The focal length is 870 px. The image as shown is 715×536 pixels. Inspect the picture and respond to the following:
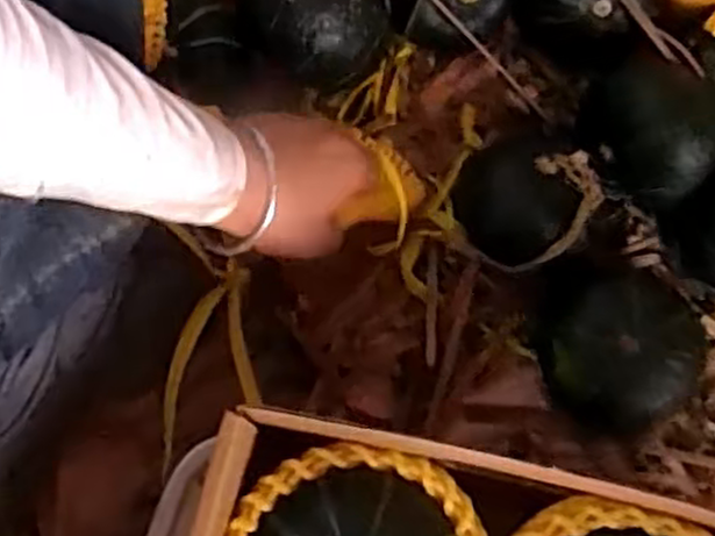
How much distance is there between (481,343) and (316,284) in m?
0.109

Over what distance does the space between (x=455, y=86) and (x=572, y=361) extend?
0.203 meters

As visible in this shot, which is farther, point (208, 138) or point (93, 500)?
point (93, 500)

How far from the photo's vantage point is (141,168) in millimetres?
345

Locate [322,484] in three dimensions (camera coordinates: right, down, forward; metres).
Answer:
(-0.016, 0.092, 0.375)

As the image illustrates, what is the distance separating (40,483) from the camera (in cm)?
49.8

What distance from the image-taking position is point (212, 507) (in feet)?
1.113

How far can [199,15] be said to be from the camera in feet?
1.709

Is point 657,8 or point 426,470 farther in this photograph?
point 657,8

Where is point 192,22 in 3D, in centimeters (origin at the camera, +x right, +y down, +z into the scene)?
(-10.2, -15.1, 51.9)

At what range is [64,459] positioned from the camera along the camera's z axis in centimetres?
50.6

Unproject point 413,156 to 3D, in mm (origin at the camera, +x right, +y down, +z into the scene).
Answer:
(36, -73, 565)

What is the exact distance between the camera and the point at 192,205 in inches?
14.74

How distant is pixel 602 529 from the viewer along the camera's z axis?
369 millimetres

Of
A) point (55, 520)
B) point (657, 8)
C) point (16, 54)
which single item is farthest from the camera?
point (657, 8)

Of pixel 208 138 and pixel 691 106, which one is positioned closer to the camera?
pixel 208 138

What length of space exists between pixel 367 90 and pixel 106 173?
265 mm

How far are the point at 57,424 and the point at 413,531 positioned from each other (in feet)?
0.806

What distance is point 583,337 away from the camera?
0.511 meters

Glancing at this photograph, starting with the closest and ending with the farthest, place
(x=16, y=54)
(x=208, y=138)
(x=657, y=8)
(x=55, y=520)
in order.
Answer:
(x=16, y=54) < (x=208, y=138) < (x=55, y=520) < (x=657, y=8)

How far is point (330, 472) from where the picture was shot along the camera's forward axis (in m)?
0.378

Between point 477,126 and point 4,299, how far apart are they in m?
0.330

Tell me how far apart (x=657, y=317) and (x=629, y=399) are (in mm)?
48
